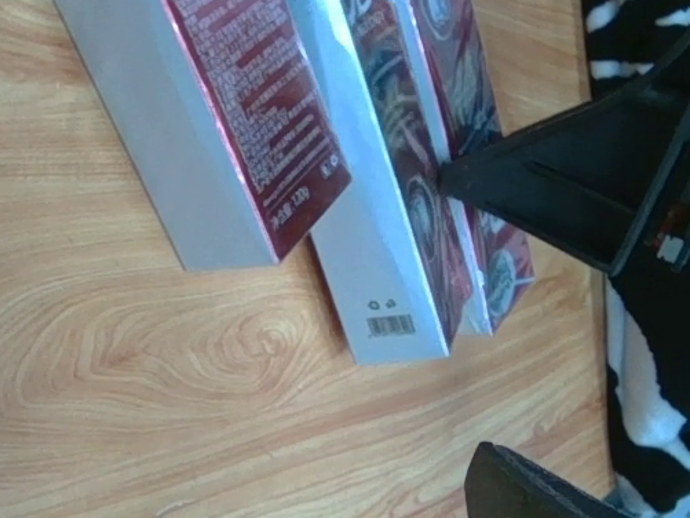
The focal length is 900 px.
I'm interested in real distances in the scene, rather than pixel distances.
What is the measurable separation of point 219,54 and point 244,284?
0.318 ft

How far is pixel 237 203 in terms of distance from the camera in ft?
0.905

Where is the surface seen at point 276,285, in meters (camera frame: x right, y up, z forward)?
(-0.028, -0.011, 0.349)

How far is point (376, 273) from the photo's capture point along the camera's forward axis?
353mm

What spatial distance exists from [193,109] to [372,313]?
0.442 ft

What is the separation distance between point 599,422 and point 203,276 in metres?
0.439

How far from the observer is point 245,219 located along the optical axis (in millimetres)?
279

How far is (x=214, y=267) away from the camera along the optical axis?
29.8 centimetres

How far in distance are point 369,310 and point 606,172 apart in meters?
0.101

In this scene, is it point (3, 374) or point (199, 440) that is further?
point (199, 440)

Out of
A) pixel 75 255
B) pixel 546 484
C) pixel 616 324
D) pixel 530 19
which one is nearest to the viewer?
pixel 546 484

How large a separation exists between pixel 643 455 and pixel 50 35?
55.0 cm

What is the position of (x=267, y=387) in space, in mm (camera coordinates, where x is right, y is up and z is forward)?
(-30, -50, 340)

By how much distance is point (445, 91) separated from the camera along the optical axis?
0.380 m

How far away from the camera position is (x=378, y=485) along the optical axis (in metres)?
0.404

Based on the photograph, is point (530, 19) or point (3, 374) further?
point (530, 19)

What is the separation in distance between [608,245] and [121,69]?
7.62 inches

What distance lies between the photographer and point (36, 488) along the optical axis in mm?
245

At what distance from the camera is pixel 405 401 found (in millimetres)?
430

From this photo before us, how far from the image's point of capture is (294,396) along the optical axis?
35.4 centimetres

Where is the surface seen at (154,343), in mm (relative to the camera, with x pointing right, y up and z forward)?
(-63, -28, 291)

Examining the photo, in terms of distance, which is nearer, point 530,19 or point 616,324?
point 530,19

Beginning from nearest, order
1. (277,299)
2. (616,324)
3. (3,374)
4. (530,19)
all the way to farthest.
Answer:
1. (3,374)
2. (277,299)
3. (530,19)
4. (616,324)
